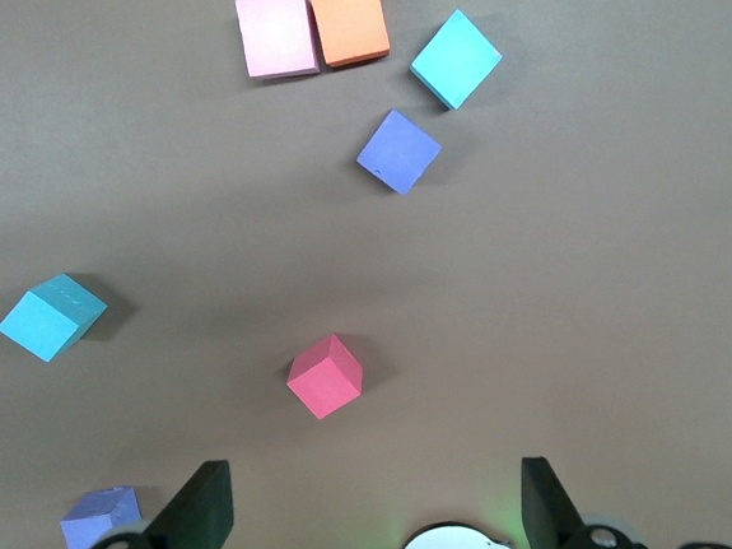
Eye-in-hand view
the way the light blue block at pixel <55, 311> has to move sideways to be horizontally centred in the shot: right.
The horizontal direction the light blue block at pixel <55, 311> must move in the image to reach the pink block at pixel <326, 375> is right.
